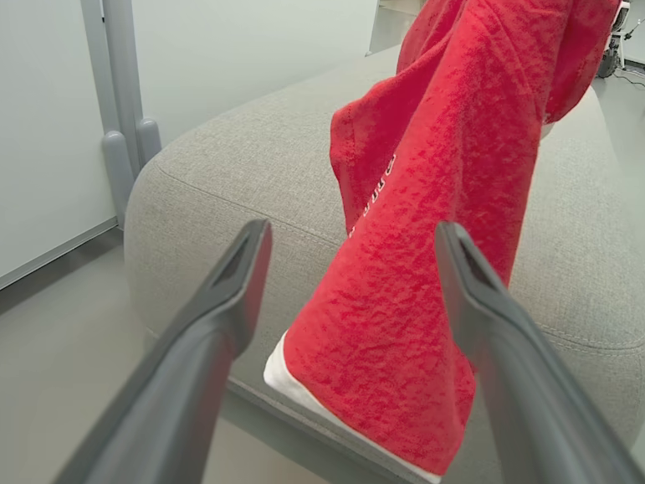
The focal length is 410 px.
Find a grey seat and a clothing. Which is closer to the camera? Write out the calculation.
Grey seat: pixel (242, 172), depth ~ 41.1 cm
Clothing: pixel (435, 138), depth ~ 17.1 cm
Depths: 17.1 < 41.1
Closer to the camera: clothing
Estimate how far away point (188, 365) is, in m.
0.065
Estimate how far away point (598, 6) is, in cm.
17.7
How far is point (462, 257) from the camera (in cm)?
9.1
